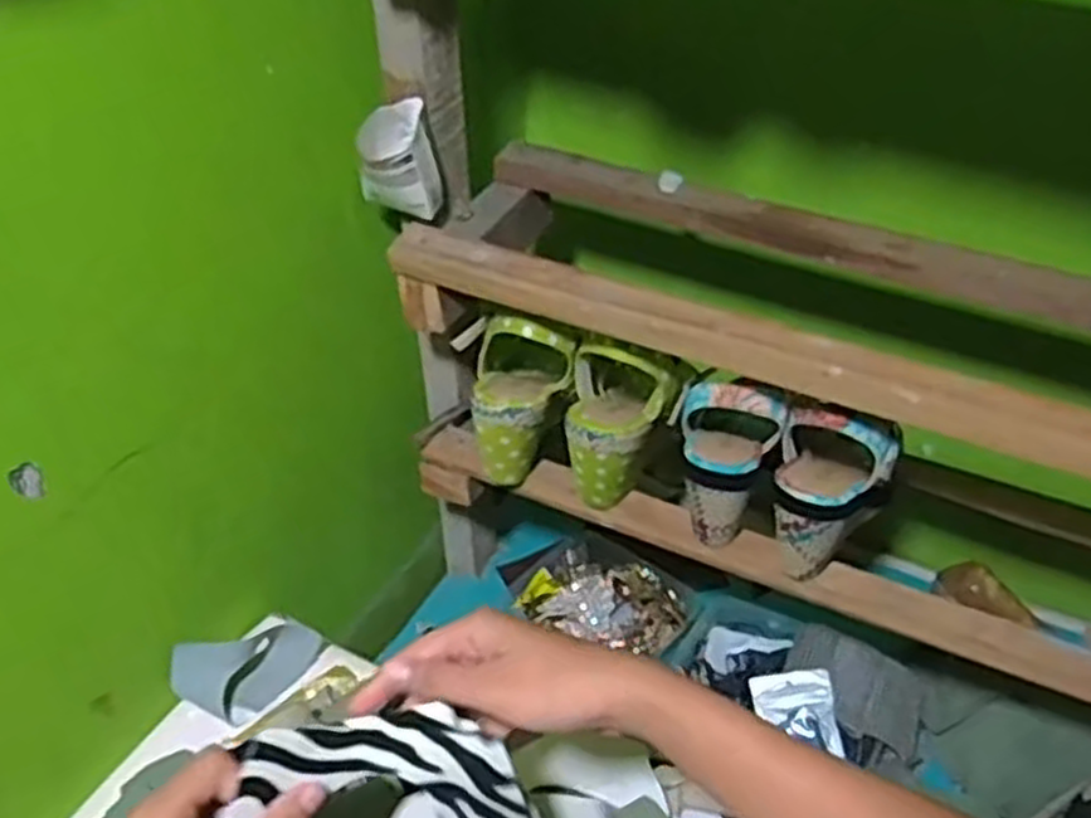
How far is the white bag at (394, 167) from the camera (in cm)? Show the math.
Edges: (394, 102), (423, 222)
Actual span ≈ 9.3 cm
Span in pixels = √((423 - 394)² + (222 - 102)²) = 123 px
Focal length ≈ 980 px
Depth = focal length · actual span / span in pixels = 980 · 9.3 / 123 = 74.1 cm
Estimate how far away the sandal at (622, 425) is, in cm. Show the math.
Edges: (633, 348), (600, 511)
Actual span ≈ 13.2 cm
Span in pixels = √((633 - 600)² + (511 - 348)²) = 166 px
Depth = focal length · actual span / span in pixels = 980 · 13.2 / 166 = 77.9 cm
